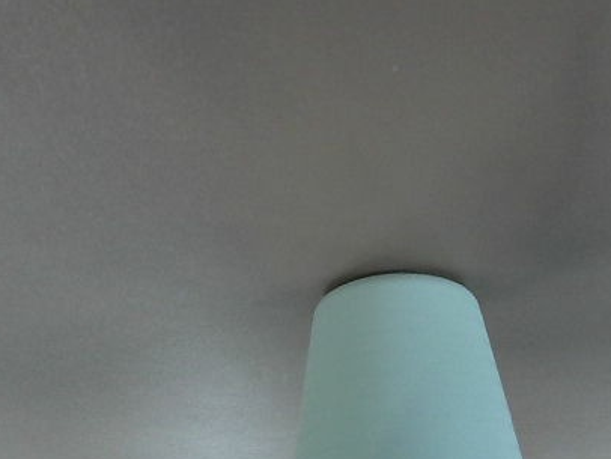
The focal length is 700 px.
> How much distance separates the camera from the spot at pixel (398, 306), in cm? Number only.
21
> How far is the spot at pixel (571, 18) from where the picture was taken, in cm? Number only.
13
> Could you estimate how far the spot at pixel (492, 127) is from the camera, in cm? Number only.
16
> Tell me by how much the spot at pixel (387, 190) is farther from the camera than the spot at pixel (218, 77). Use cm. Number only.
4
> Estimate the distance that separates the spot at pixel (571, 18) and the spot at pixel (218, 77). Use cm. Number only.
7
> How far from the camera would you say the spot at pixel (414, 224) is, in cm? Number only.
20
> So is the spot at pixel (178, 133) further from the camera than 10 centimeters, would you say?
yes
